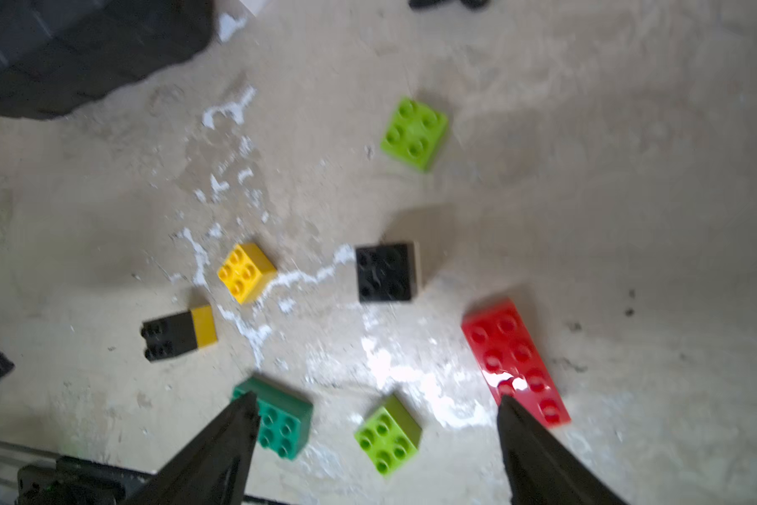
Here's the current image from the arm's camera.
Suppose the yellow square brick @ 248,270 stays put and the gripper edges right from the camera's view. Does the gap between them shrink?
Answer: no
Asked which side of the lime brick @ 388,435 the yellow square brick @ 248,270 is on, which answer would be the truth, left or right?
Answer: left
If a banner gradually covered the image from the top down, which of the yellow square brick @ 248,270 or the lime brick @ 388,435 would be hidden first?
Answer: the yellow square brick
